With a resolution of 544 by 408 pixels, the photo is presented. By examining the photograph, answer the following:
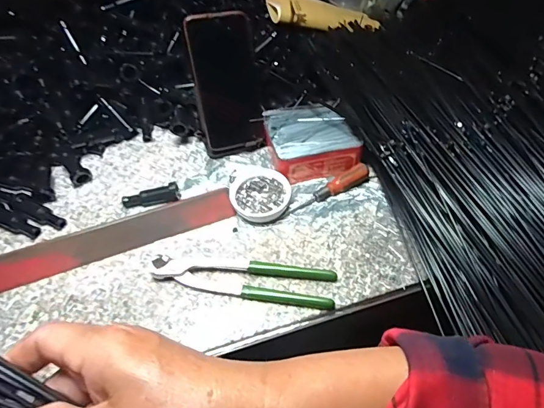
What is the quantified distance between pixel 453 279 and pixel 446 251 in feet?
0.101

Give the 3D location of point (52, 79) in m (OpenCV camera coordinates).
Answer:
(-0.297, -0.171, 0.608)

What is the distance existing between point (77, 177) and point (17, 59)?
191 mm

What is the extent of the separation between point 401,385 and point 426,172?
0.315m

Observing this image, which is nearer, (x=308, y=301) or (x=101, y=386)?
(x=101, y=386)

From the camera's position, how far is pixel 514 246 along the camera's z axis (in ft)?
1.330

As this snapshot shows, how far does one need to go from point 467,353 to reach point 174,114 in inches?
19.62

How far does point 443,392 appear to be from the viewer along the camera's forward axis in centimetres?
20.0

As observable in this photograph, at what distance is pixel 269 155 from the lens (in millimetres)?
598

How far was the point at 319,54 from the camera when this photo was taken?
1.945 ft

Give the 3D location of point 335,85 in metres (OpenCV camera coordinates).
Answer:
(0.091, -0.168, 0.574)

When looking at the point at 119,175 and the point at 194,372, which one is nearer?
the point at 194,372

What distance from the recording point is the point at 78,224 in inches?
21.32

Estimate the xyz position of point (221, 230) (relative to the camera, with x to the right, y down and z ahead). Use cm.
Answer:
(-5.9, 3.2, 51.7)

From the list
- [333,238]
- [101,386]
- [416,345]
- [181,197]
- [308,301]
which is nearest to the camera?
[101,386]

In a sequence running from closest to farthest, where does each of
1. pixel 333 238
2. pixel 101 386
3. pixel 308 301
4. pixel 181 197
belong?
pixel 101 386, pixel 308 301, pixel 333 238, pixel 181 197

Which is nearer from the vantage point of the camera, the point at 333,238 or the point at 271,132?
the point at 333,238

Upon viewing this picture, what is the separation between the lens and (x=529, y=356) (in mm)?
226

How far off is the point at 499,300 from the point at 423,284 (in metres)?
0.079

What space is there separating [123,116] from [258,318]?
36.7cm

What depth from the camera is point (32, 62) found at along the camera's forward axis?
61.3 centimetres

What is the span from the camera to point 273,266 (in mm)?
472

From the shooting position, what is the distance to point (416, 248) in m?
0.478
